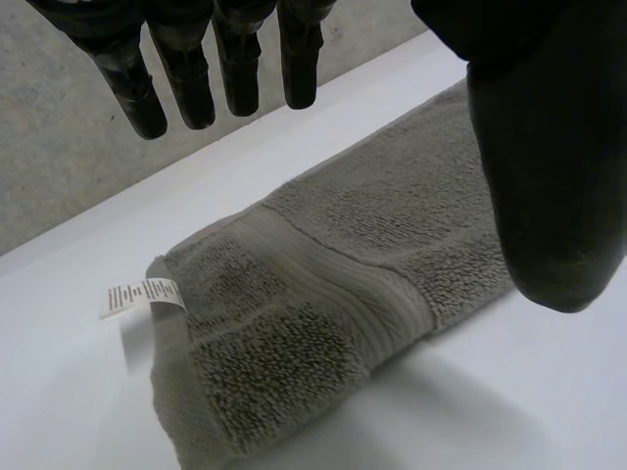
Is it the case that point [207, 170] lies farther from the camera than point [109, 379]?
Yes
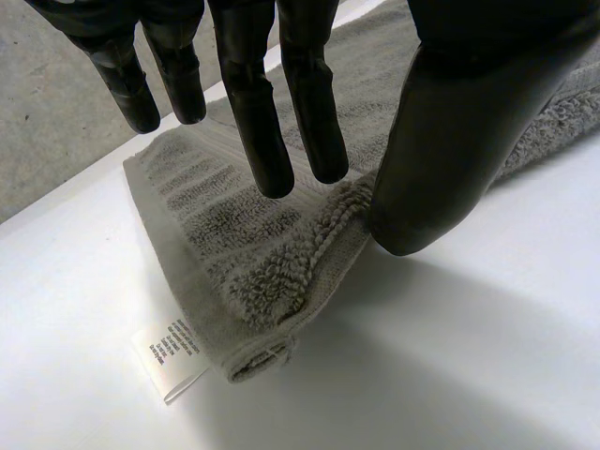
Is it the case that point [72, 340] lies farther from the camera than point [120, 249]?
No
